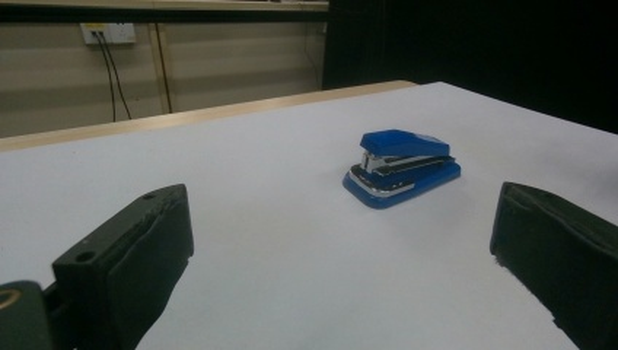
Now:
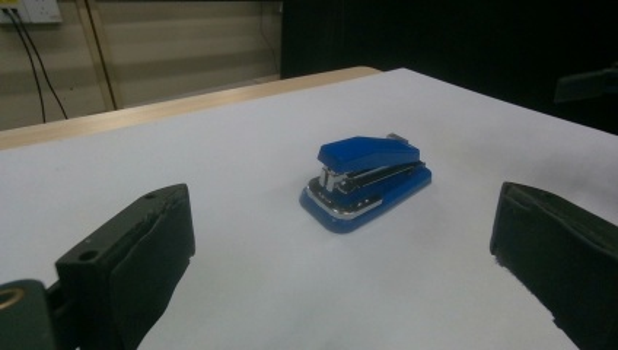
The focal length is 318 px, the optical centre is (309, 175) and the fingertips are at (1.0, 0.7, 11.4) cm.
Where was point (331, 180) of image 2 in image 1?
[371, 163]
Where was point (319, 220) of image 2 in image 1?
[359, 198]
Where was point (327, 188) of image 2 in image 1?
[367, 170]
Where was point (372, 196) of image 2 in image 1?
[405, 180]
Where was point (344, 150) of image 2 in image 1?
[383, 138]
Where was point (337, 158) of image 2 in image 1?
[376, 143]
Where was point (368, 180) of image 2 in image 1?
[402, 166]
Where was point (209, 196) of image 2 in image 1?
[255, 180]
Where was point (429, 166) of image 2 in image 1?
[458, 162]
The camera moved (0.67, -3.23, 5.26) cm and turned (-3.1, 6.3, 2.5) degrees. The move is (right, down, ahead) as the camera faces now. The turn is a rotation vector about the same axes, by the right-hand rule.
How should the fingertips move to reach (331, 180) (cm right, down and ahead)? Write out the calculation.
Same point in image 1: (371, 163)
Lens distortion: small
With the camera's turn undone = (371, 163) rotated by (3.1, -6.3, -2.5) degrees = (335, 144)
Disparity in y = 144 - 180 = -36 px
Pixels from centre = 144 - 175 = -31 px
Depth = (focal length · move down - pixels from centre · move ahead) / disparity = (318 · (-3.23) - (-31) · 5.26) / (-36) = (-1027.14 - (-163.06)) / (-36) = -864.08 / (-36) = 24.0 cm
Right of the camera = (x - centre x) · depth / focal length = (331 - 309) · 24.0 / 318 = 1.7 cm
Down from the camera = (y - centre y) · depth / focal length = (180 - 175) · 24.0 / 318 = 0.4 cm
From the fingertips = (right, down, depth) - fingertips = (1.7, 0.4, 24.0) - (1.0, 0.7, 11.4) = (0.7, -0.3, 12.6) cm
Between the fingers? no
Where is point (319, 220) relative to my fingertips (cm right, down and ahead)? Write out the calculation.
Same point in image 1: (359, 198)
Lens distortion: small
With the camera's turn undone = (359, 198) rotated by (3.1, -6.3, -2.5) degrees = (324, 179)
Disparity in y = 179 - 220 = -41 px
Pixels from centre = 179 - 175 = 4 px
Depth = (focal length · move down - pixels from centre · move ahead) / disparity = (318 · (-3.23) - 4 · 5.26) / (-41) = (-1027.14 - 21.04) / (-41) = -1048.18 / (-41) = 25.6 cm
Right of the camera = (x - centre x) · depth / focal length = (319 - 309) · 25.6 / 318 = 0.8 cm
Down from the camera = (y - centre y) · depth / focal length = (220 - 175) · 25.6 / 318 = 3.6 cm
From the fingertips = (right, down, depth) - fingertips = (0.8, 3.6, 25.6) - (1.0, 0.7, 11.4) = (-0.2, 2.9, 14.2) cm
Between the fingers? no
